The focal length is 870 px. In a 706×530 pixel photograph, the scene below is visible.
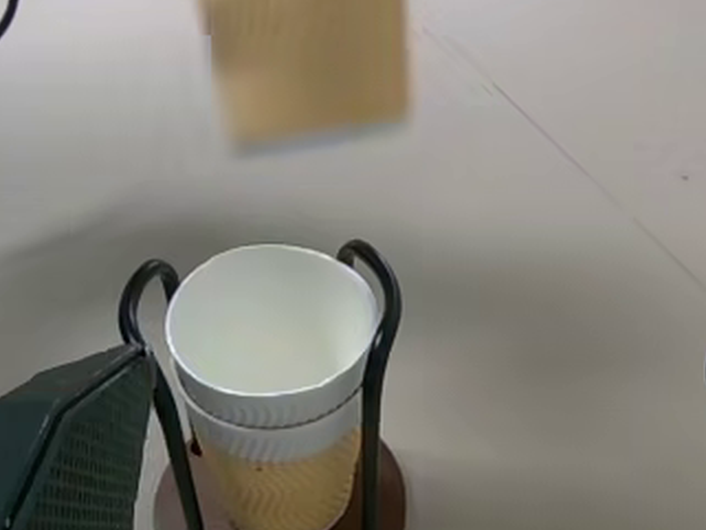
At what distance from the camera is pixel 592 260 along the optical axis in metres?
0.48

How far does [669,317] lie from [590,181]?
0.12 meters

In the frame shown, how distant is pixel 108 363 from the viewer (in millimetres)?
92

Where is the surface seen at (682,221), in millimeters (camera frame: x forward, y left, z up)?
(511, -193, 26)

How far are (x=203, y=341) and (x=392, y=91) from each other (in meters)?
0.10

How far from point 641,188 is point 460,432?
0.23m

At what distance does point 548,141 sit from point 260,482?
1.147 feet

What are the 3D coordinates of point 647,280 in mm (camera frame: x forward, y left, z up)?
(471, -160, -8)

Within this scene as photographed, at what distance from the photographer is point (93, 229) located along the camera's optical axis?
50.0cm

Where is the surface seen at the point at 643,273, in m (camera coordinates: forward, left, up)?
(0.476, -0.159, -0.005)

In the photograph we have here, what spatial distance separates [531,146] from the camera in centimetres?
56.6

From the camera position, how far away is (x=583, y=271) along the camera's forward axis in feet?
1.56

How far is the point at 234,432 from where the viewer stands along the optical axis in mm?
279

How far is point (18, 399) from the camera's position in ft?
0.26

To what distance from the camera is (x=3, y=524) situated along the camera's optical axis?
6.4cm

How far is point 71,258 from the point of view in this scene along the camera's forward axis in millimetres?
482
